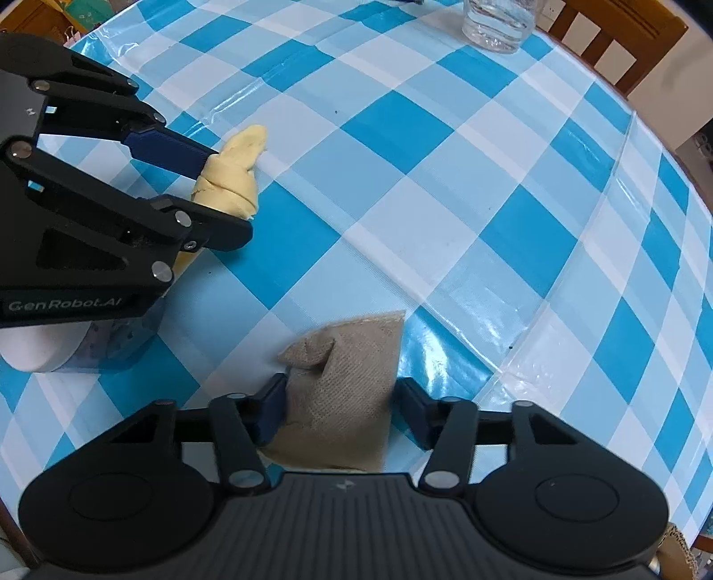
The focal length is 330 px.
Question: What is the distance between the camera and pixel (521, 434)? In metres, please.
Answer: 0.075

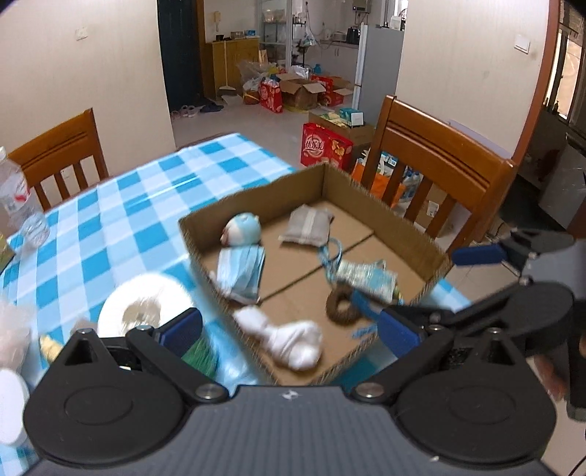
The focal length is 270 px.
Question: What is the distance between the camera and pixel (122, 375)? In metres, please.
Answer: 0.055

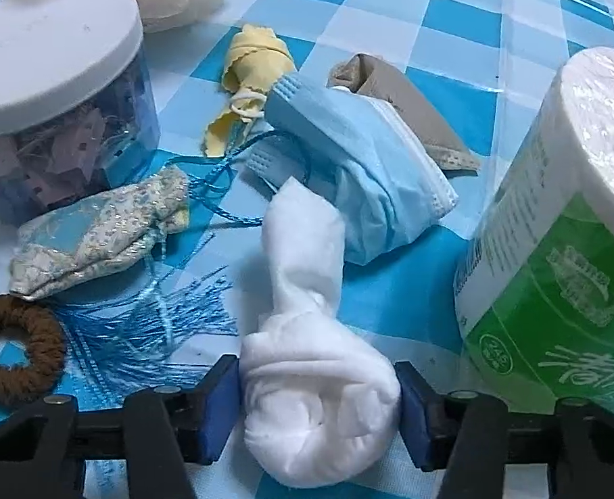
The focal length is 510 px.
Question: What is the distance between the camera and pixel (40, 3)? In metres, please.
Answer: 0.180

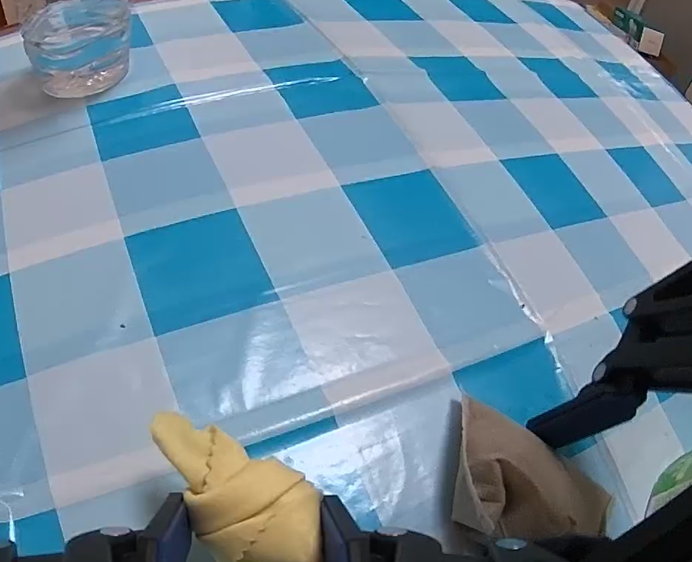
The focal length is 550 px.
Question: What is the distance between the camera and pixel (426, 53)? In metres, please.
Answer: 0.383

